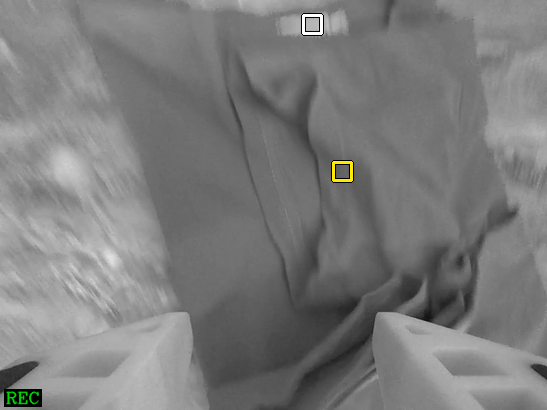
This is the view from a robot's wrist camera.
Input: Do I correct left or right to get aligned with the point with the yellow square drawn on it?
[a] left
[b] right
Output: [b]
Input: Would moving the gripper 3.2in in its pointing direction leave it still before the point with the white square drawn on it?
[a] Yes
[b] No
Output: [a]
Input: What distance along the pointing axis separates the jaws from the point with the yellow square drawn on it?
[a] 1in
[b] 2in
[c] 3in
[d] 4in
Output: [d]
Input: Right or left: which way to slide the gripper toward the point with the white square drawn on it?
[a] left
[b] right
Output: [b]
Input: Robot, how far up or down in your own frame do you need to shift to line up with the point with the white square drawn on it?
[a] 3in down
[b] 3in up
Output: [b]
